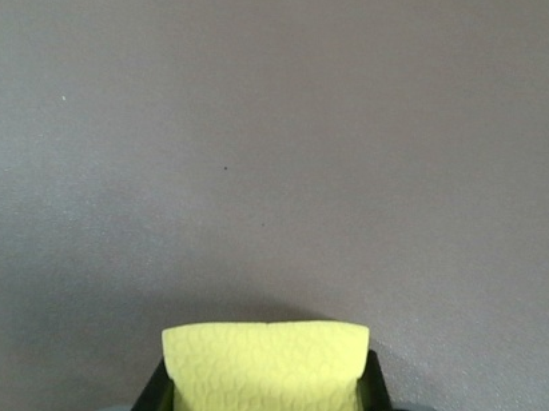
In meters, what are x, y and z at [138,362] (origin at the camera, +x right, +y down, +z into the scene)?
(-0.051, 0.059, 0.199)

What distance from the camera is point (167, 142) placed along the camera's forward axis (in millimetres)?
223

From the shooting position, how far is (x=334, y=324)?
14.0cm

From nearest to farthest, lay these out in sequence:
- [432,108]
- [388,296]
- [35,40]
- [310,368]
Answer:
[310,368] → [388,296] → [432,108] → [35,40]

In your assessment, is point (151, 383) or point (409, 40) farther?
point (409, 40)

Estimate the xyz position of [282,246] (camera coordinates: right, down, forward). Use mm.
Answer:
(3, 16, 208)

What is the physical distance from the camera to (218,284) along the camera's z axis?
0.205 meters

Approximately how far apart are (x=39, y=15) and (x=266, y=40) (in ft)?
0.356

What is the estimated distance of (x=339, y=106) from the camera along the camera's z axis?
0.222m

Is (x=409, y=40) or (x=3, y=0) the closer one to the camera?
(x=409, y=40)

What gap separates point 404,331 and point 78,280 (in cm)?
12.8

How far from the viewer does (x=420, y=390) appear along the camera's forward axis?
7.45 inches

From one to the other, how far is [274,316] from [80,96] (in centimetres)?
12.9

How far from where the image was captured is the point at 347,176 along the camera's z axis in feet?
0.701

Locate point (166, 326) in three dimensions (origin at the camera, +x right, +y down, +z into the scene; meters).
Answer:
(-0.041, 0.046, 0.202)

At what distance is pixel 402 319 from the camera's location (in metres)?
0.196

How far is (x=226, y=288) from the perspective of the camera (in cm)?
20.4

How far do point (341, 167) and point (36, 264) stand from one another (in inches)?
5.07

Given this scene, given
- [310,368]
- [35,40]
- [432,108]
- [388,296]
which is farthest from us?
[35,40]

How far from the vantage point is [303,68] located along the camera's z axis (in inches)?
8.99

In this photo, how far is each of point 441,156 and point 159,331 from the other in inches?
5.25

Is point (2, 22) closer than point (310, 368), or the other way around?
point (310, 368)

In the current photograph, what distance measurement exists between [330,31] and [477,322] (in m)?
0.140
